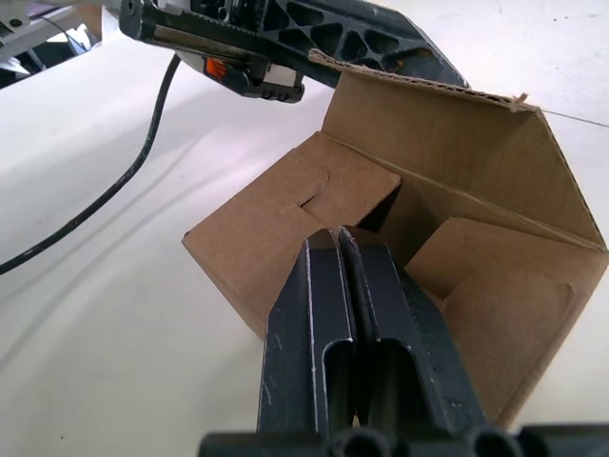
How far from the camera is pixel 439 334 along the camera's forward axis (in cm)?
6.1

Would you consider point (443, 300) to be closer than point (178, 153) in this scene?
Yes

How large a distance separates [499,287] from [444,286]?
1.2 centimetres

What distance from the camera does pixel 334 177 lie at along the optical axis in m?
0.125

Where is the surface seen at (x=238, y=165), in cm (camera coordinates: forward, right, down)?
(23.5, -4.2, -3.9)

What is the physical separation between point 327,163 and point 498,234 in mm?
59

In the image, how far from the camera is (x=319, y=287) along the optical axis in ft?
0.221

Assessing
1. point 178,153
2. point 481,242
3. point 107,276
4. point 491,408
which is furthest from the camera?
point 178,153

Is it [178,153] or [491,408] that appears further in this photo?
[178,153]

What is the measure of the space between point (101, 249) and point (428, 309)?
195mm

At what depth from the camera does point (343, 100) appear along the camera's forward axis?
12.5cm

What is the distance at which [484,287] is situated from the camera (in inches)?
3.37

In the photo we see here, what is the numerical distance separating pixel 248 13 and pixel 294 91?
0.050 meters

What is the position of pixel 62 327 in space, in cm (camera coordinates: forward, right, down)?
(17.6, -11.5, 4.8)

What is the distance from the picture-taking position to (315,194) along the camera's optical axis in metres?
0.122

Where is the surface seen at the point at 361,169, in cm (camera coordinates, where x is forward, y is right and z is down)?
(12.5, 1.9, -1.9)

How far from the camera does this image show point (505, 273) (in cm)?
8.8

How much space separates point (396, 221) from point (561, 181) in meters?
0.054

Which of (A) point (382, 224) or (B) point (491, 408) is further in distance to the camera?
(A) point (382, 224)

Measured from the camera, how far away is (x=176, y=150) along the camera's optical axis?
25.8 centimetres

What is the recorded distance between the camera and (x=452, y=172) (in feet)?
0.339

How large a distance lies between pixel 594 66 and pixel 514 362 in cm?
24.3

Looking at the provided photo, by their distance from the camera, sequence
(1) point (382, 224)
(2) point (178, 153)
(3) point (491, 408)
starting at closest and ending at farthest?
(3) point (491, 408) < (1) point (382, 224) < (2) point (178, 153)
